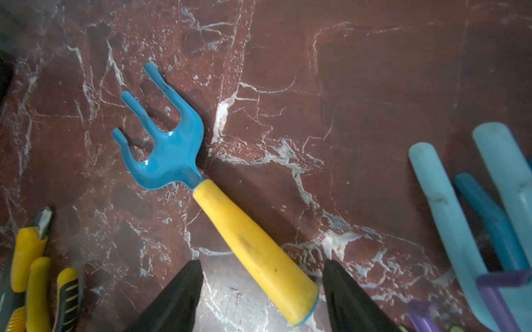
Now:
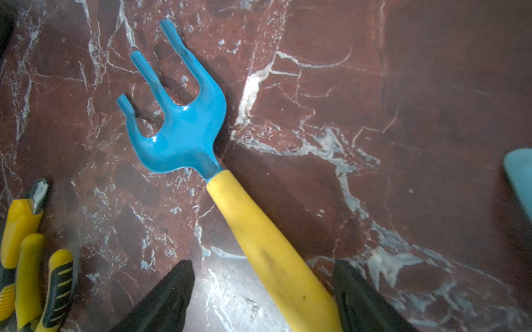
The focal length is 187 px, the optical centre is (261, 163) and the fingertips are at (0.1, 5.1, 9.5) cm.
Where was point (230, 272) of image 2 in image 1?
[216, 268]
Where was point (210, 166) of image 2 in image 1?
[194, 178]
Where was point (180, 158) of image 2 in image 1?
[169, 174]
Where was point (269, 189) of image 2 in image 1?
[242, 193]
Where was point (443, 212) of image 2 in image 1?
[372, 197]
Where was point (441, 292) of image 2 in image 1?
[377, 259]
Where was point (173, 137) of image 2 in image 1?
[162, 159]
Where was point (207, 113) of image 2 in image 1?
[188, 135]
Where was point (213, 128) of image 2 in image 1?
[194, 147]
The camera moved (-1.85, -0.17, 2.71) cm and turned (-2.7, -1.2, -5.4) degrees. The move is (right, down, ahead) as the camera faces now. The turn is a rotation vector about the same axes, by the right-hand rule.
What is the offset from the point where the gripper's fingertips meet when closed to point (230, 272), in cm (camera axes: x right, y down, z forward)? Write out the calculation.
Match in image 1: (216, 268)
Lens distortion: small, but non-square pixels can throw off triangulation
Depth by eye ≈ 12.5 cm
Right of the camera ≈ -2.0 cm
Down from the camera ≈ 6.8 cm
From the fingertips = (right, down, depth) - fingertips = (-2.0, 6.8, 12.5) - (0.1, 5.1, 9.5) = (-2.1, 1.7, 3.0) cm
Between the fingers? no
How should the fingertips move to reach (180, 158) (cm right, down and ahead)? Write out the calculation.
Match in image 1: (169, 174)
Lens distortion: small
Without the rotation = (169, 174) rotated by (2.7, 1.2, 5.4) degrees = (174, 157)
Shift in x = 174 - 180 = -6 px, too small to triangulate
Depth by eye ≈ 12.9 cm
Right of the camera = (x - centre x) · depth / focal length = (180 - 261) · 12.9 / 187 = -5.6 cm
Down from the camera = (y - centre y) · depth / focal length = (158 - 163) · 12.9 / 187 = -0.3 cm
From the fingertips = (right, down, depth) - fingertips = (-5.6, -0.3, 12.9) - (0.1, 5.1, 9.5) = (-5.7, -5.4, 3.4) cm
Between the fingers? no
